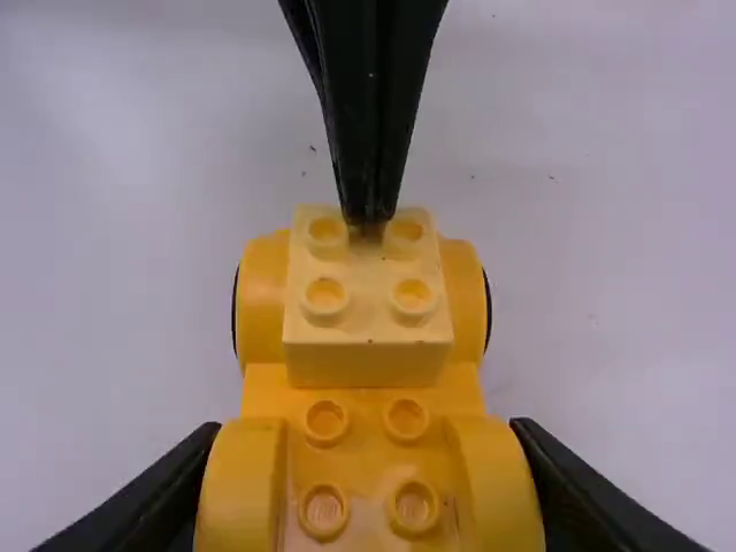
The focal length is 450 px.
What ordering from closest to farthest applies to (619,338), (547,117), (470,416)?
(470,416) < (619,338) < (547,117)

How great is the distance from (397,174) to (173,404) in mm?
80

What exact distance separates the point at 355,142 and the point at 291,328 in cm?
3.5

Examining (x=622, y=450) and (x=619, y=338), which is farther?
(x=619, y=338)

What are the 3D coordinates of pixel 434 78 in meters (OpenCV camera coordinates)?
(0.031, -0.098, 0.218)

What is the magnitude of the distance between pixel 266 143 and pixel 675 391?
16.2cm

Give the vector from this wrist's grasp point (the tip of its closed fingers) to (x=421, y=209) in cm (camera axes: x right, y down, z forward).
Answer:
(1.1, -5.0, 0.3)

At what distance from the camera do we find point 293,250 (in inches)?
3.57

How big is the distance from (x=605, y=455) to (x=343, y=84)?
0.345 ft

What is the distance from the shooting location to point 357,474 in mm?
81

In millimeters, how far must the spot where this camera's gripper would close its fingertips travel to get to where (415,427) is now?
13

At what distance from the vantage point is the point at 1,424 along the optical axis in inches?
4.24

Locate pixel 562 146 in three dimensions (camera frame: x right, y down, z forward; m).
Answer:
(0.082, -0.057, 0.189)

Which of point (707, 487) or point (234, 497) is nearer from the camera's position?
point (234, 497)

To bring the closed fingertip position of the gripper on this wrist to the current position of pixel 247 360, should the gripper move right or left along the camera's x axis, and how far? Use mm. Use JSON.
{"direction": "left", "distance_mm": 27}

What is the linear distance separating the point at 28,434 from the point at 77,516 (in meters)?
0.03

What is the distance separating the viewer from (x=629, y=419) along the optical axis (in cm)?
11.7

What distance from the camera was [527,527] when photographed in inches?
2.76

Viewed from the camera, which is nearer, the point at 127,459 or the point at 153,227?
the point at 127,459

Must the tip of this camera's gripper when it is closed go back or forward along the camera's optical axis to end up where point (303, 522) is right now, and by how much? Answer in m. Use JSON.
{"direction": "back", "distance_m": 0.020}

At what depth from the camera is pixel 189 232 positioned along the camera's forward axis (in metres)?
0.15

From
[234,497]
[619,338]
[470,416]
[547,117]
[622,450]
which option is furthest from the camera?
[547,117]

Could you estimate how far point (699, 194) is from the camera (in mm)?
175

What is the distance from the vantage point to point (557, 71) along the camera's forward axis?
22.9 centimetres

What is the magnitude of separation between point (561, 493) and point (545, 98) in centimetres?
19.5

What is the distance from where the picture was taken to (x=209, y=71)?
0.692 feet

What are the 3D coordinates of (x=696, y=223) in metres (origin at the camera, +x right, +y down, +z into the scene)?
(0.120, -0.021, 0.164)
